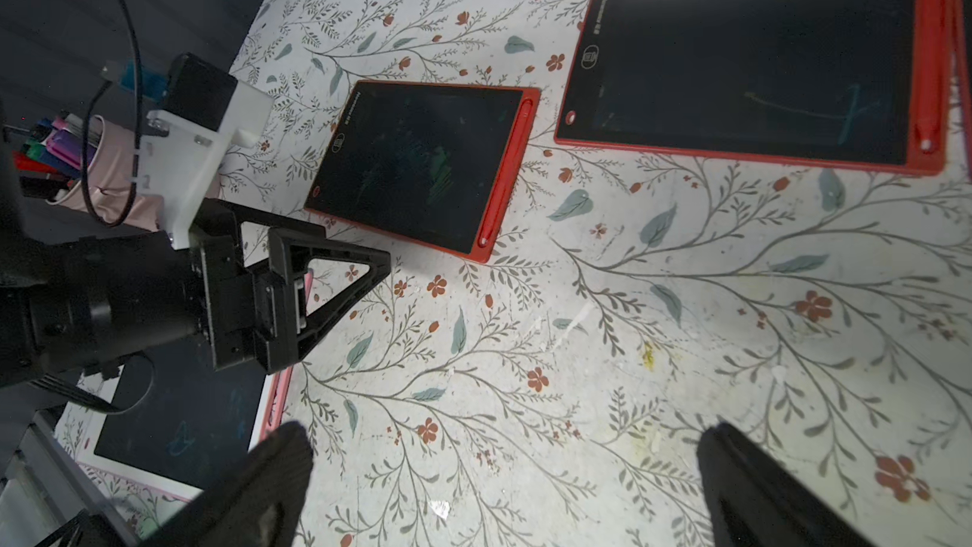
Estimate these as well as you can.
- How far to the side of the end effector does the pink-framed writing tablet at (184, 418) lie?
A. right: 311 millimetres
B. left: 311 millimetres
- B
- The pink-framed writing tablet at (184, 418): still ahead of the fingertips after they advance 140 millimetres in the direction they face?
A. No
B. Yes
- B
